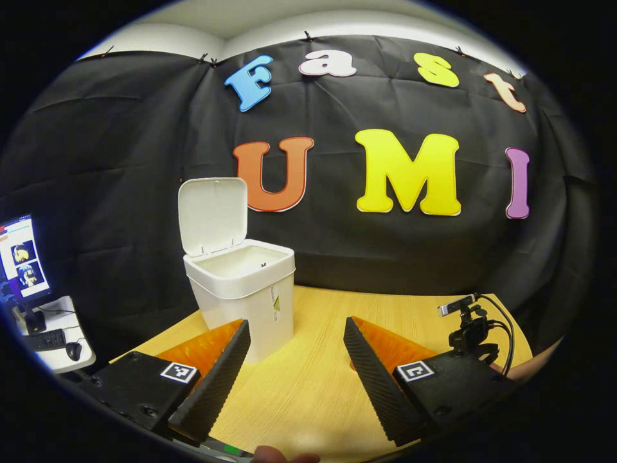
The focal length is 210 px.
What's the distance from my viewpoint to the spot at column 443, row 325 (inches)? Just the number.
19.8

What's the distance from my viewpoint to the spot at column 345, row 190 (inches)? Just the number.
25.1

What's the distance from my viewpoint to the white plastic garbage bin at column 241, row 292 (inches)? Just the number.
13.1

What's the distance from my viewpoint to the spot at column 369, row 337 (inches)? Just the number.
4.3

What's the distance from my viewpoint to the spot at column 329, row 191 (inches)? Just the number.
25.7

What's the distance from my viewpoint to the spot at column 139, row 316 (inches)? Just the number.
24.4

